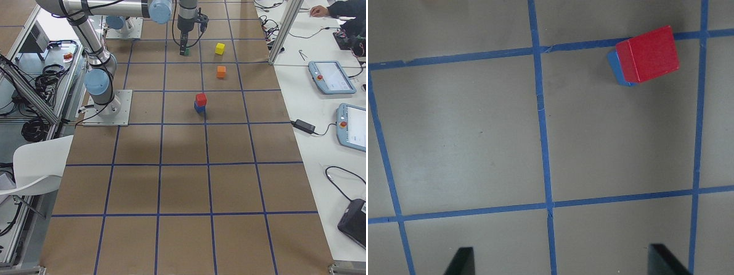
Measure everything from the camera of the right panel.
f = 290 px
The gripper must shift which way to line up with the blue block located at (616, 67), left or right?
right
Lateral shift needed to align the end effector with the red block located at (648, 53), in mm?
right by 112
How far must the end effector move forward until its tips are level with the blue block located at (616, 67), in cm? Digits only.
24.7
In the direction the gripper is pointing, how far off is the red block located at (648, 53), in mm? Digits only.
179
